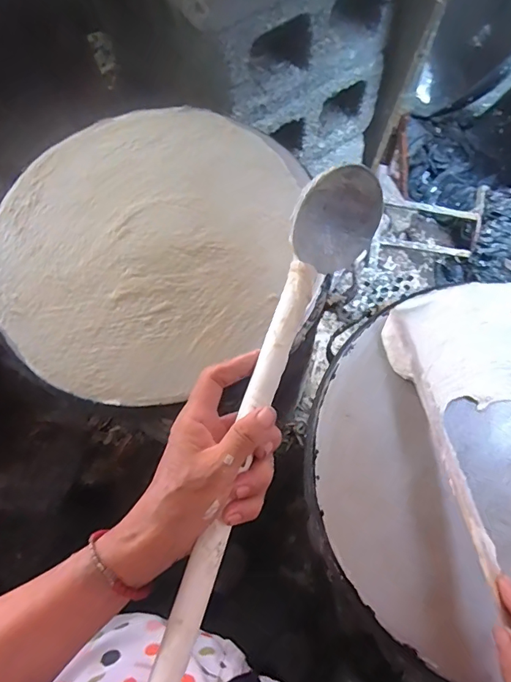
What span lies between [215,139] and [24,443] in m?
0.516

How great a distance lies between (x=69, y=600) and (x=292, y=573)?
3.122 feet

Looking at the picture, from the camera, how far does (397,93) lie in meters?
1.018

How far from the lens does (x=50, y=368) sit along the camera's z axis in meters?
0.473

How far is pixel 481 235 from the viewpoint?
1406mm

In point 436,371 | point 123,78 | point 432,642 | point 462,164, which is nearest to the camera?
point 432,642

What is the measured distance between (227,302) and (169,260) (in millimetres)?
79

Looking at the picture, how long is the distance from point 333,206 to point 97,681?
44.2 centimetres

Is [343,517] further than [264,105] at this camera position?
No

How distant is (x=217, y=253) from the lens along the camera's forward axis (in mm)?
503

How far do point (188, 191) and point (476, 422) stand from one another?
39.5 centimetres

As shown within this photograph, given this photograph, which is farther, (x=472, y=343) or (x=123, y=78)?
(x=123, y=78)

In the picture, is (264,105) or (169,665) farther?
(264,105)

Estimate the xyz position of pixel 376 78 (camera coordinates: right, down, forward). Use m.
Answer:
(0.261, -0.562, 0.992)

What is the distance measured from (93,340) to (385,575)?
1.188ft

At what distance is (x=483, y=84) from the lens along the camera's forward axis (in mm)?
1377

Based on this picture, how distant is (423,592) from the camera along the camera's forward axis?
377mm

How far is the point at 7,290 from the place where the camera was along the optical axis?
50.4 cm

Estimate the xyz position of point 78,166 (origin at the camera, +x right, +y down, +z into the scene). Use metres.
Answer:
(-0.215, -0.211, 0.567)

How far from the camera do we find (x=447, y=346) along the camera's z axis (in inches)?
17.79

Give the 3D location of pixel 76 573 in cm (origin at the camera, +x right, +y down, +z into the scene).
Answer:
(-10.9, 14.2, 27.4)

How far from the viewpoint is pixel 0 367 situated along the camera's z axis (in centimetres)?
63.1

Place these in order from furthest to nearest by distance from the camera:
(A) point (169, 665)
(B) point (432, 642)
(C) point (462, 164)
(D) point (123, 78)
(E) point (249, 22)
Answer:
(C) point (462, 164)
(D) point (123, 78)
(E) point (249, 22)
(B) point (432, 642)
(A) point (169, 665)
